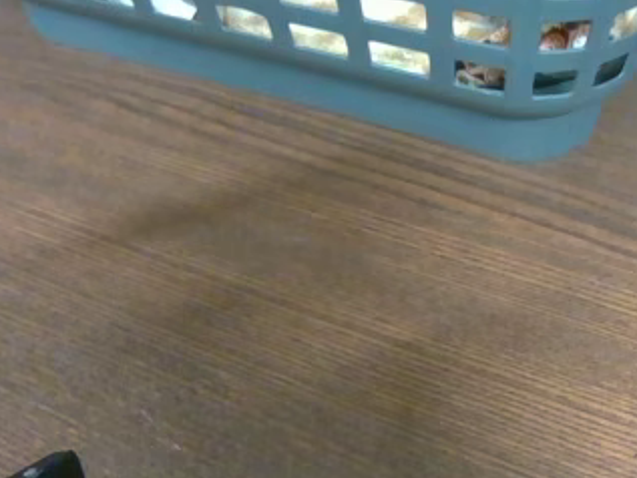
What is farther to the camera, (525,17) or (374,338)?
(374,338)

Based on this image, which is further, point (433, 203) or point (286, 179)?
point (286, 179)

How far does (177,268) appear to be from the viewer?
0.279 metres

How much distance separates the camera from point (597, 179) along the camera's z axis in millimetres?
275

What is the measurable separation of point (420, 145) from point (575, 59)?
3.54 inches

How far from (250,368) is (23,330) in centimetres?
9.2

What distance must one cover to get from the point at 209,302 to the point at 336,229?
0.193 ft

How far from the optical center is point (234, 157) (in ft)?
1.039

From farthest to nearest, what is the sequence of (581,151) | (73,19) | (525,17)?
(73,19), (581,151), (525,17)

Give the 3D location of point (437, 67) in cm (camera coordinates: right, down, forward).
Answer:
(4.8, -6.9, 25.8)

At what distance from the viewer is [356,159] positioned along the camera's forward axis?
11.99 inches

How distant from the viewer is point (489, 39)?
23.7 centimetres

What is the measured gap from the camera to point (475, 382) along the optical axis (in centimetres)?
22.5

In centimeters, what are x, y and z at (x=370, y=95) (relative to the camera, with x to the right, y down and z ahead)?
(2.5, -6.7, 30.3)

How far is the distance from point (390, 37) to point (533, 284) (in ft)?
0.370

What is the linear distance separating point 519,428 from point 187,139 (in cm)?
20.7

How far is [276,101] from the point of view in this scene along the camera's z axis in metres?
0.339

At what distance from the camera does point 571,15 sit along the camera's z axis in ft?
0.697

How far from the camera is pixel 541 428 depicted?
8.27 inches

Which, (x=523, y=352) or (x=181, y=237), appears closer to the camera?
(x=523, y=352)

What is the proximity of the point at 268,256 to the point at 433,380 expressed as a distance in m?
0.088

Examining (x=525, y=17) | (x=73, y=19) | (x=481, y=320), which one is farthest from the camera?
(x=73, y=19)

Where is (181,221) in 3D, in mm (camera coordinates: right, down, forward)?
(-57, -7, 295)
